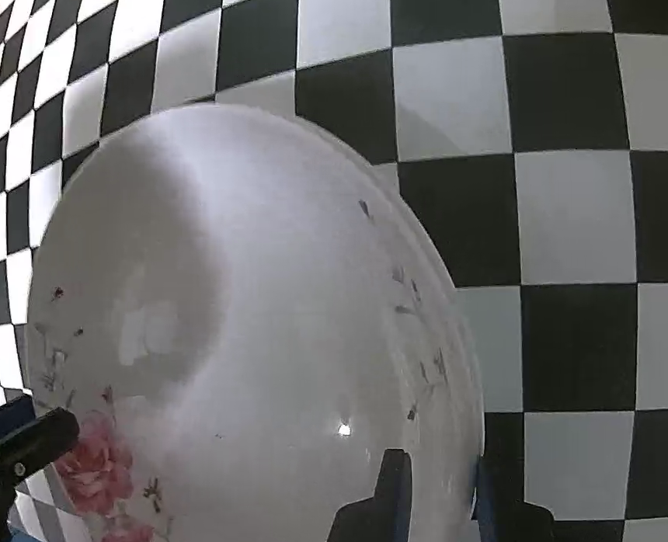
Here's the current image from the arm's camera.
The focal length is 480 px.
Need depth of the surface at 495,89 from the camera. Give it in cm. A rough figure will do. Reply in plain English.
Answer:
The z-distance from the camera to the surface at 495,89 is 15 centimeters.
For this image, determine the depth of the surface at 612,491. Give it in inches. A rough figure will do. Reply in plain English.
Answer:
Relative to the camera, the surface at 612,491 sits at a depth of 5 inches.
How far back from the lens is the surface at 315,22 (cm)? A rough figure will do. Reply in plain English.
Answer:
Looking through the camera, the surface at 315,22 is about 17 centimeters away.
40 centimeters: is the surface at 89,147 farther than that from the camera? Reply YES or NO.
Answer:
NO
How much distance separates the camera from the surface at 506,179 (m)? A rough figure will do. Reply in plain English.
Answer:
From where the picture was taken, the surface at 506,179 is about 0.15 meters away.
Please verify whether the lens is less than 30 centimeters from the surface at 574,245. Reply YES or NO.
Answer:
YES
